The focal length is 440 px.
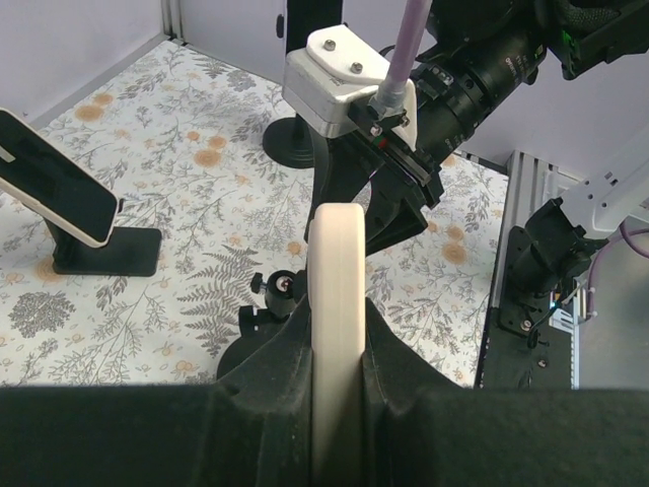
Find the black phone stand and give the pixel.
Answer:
(267, 292)

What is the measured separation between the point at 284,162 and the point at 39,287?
372 millimetres

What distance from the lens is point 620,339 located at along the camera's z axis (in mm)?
602

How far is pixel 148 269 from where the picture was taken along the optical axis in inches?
21.54

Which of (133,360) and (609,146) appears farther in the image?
(609,146)

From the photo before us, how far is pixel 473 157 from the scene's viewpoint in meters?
0.834

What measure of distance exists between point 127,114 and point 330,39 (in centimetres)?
60.4

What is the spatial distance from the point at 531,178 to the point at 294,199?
45.5 centimetres

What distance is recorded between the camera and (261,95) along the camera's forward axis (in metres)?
0.804

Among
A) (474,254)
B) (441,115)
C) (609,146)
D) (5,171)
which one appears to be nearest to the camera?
(441,115)

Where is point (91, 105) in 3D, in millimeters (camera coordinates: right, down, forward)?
(-372, -221, 714)

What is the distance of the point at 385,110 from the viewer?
20.4 centimetres

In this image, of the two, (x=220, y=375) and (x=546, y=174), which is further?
(x=546, y=174)

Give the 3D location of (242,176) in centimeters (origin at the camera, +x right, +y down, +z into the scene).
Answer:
(-12.4, -10.3, 67.7)

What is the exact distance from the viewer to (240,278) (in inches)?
22.28

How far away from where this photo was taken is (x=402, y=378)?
78mm

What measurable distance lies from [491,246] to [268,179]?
0.365 meters

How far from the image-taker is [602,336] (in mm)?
601
